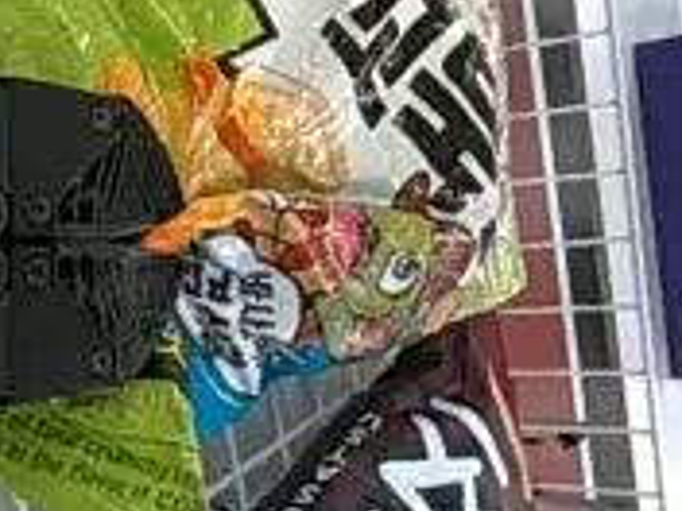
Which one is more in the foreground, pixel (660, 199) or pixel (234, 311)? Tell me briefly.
Depth-wise, of pixel (660, 199) and pixel (234, 311), the nearer is pixel (234, 311).
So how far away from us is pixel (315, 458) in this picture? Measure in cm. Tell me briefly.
From the lens, pixel (315, 458) is about 26.2 cm away.
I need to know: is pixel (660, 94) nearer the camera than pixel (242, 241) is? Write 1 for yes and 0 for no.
0
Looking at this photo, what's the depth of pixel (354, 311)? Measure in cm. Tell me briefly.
The distance from the camera to pixel (354, 311) is 22.5 cm.
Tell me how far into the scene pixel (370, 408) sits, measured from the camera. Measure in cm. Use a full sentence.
In this image, the depth of pixel (370, 408) is roughly 27.5 cm.
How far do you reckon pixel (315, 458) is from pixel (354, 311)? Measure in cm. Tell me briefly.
The Euclidean distance from pixel (315, 458) to pixel (354, 311) measures 6.1 cm.
